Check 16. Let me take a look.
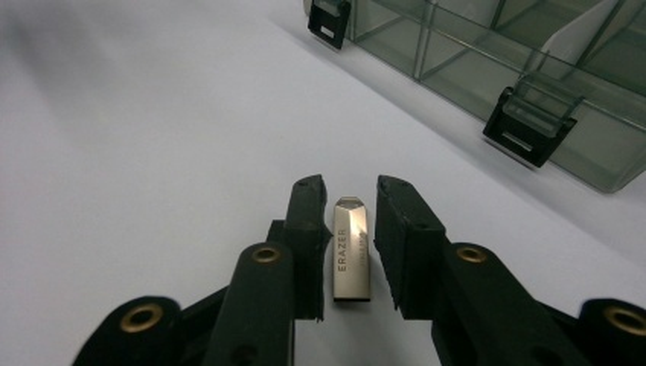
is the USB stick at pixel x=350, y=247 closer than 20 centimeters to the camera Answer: yes
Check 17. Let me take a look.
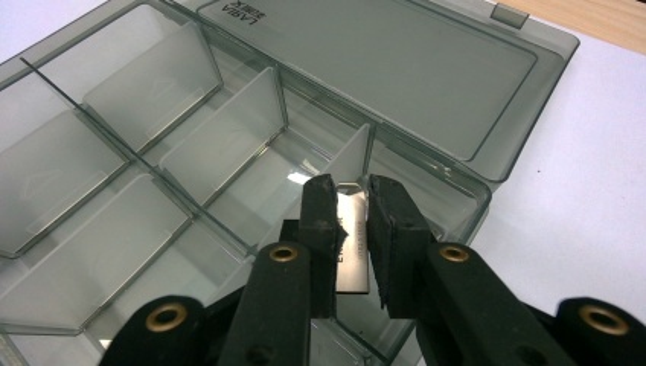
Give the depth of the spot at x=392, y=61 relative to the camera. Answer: around 19.0 centimeters
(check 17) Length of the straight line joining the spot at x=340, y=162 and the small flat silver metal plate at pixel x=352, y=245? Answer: around 4.5 centimeters
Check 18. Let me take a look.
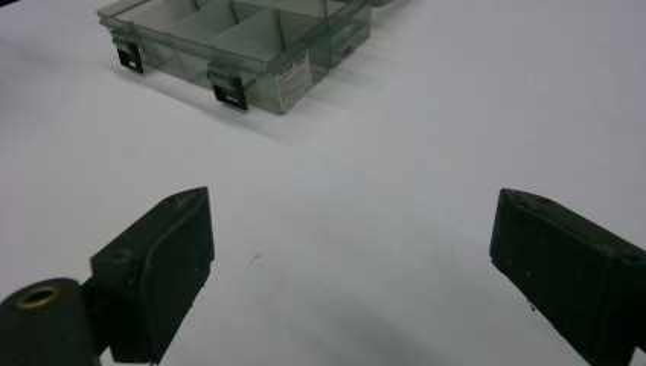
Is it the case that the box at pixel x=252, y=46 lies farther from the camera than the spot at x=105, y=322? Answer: yes
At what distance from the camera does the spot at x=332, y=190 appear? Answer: around 18.1 centimeters
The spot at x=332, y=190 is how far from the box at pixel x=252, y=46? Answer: around 13.3 centimeters
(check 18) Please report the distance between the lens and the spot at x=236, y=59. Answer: around 20.3 centimeters
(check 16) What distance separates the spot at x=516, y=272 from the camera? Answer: around 11.2 centimeters
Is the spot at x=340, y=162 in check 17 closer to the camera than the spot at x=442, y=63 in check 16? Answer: yes
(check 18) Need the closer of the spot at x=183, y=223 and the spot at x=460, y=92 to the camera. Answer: the spot at x=183, y=223
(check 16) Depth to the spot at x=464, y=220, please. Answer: around 12.4 centimeters
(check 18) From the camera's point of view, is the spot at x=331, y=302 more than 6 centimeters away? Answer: yes
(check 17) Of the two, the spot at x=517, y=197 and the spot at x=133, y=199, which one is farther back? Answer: the spot at x=517, y=197
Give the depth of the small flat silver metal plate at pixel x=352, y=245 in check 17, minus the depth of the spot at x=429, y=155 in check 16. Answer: -6.1 centimeters
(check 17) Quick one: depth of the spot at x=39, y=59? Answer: around 14.9 centimeters
